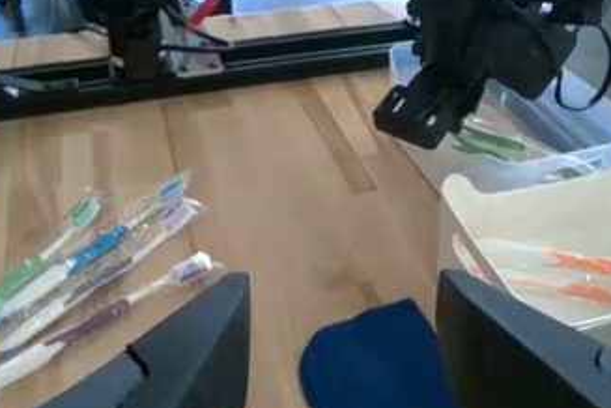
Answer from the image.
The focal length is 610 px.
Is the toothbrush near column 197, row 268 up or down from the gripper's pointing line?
down

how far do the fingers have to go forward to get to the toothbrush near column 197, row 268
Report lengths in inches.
11.9 in

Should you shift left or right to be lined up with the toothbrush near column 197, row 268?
left

